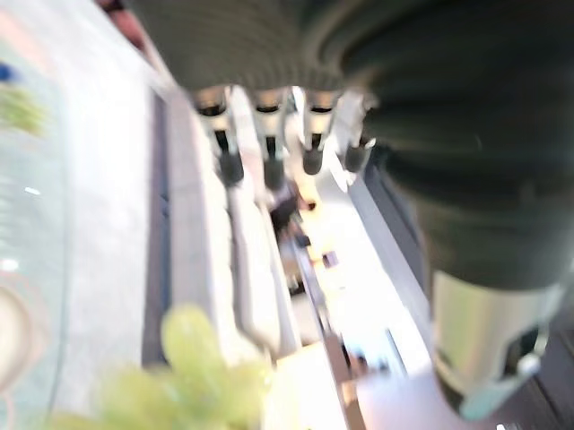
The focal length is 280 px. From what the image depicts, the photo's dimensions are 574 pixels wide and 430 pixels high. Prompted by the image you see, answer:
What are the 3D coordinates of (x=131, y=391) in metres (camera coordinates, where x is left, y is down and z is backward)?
(0.043, 0.042, -0.075)

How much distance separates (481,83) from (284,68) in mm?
40

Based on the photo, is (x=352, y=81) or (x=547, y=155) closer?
(x=547, y=155)

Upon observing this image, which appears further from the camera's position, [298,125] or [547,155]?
[298,125]

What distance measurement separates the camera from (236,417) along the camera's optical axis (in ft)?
0.256

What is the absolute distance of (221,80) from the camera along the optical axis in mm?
72

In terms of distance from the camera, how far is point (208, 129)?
111 millimetres

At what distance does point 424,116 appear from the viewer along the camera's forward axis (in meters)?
0.054

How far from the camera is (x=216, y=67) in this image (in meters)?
0.068

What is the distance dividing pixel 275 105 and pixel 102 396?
117 mm

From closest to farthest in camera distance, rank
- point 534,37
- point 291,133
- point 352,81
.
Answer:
point 534,37, point 352,81, point 291,133

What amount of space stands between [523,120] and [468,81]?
0.010 metres

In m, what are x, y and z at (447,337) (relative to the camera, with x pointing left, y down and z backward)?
(-0.035, 0.024, -0.066)

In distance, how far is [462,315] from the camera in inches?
2.31

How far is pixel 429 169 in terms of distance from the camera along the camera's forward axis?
0.061 m

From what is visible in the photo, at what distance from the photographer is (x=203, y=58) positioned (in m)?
0.065

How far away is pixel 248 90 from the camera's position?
7.5cm

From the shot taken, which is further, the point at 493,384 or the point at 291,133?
the point at 291,133

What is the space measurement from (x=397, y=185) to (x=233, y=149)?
0.261 ft

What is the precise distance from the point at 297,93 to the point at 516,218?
0.157 m

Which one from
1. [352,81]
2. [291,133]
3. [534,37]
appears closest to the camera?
[534,37]

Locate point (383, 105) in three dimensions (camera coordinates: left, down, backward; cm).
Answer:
(-1.9, -2.7, -6.0)
